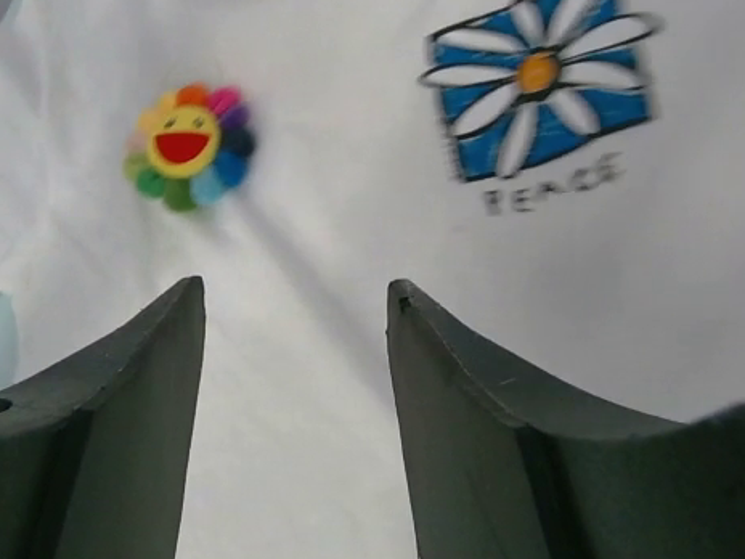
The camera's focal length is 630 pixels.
If this photo were printed mirror-reversed across a two-page spread, which page would the multicoloured pom-pom flower brooch be on, right or left?
=> right
If the multicoloured pom-pom flower brooch slides left in the image, does the sideways gap between it and the flower emblem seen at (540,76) get smaller?
=> no
Shifting the gripper to the camera's left: is that moving closer to the flower emblem?
=> no
